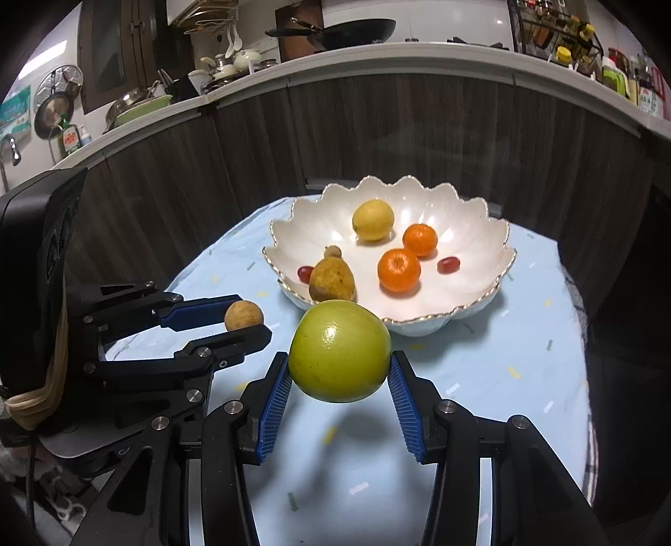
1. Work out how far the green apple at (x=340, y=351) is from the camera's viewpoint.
9.7 cm
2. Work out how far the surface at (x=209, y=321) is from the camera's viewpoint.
15.4 cm
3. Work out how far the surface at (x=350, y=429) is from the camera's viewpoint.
18.3 cm
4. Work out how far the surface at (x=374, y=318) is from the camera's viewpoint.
11.1 cm
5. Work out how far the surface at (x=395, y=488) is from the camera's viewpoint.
14.2 cm
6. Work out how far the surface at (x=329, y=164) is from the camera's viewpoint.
69.0 cm
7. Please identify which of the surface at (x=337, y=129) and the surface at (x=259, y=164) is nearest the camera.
The surface at (x=337, y=129)
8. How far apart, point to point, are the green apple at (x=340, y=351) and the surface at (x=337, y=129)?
67.8 cm
